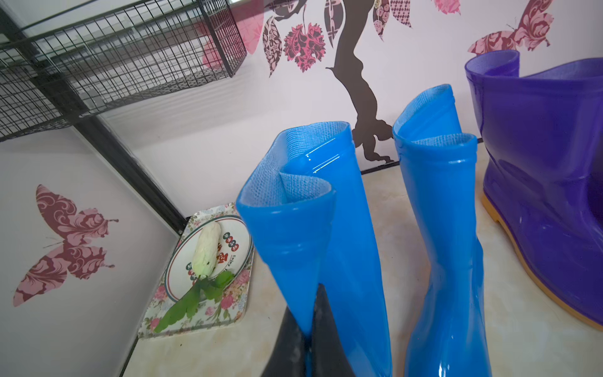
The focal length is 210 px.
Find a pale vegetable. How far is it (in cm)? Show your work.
Pixel: (204, 258)
Endpoints: (200, 278), (212, 222)
Span in the image = sqrt((212 - 200)**2 + (278 - 222)**2) = 57 px
True span ~ 11.9 cm
Depth = focal length * true span / span in the image = 210 * 11.9 / 57 = 43.8 cm
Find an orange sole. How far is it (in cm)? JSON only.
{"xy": [491, 210], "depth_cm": 38.4}
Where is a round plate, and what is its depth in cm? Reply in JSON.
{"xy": [235, 245], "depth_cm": 47.8}
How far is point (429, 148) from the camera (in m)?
0.156
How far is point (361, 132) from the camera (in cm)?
55.7
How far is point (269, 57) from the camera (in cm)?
44.9
